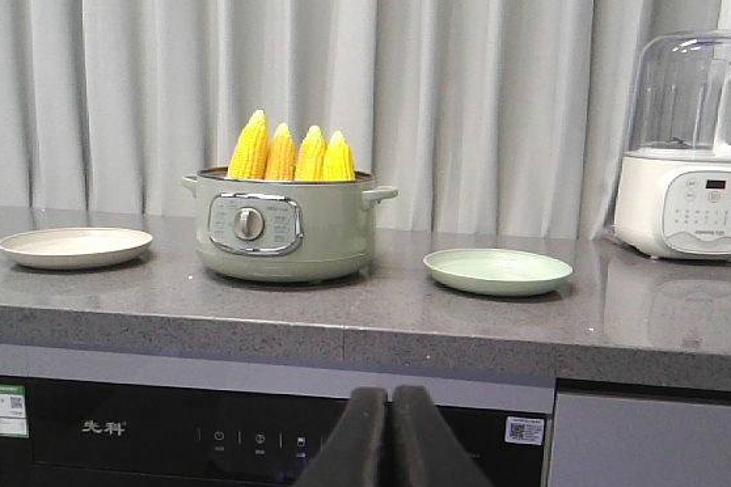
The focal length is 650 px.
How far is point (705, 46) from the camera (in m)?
1.047
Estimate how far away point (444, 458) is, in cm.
9.1
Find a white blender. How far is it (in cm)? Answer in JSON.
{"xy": [689, 181], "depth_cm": 102.5}
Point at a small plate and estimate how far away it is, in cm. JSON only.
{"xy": [486, 266], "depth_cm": 94.1}
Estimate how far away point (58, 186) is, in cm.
136.1
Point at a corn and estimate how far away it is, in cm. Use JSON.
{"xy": [248, 162], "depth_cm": 90.8}
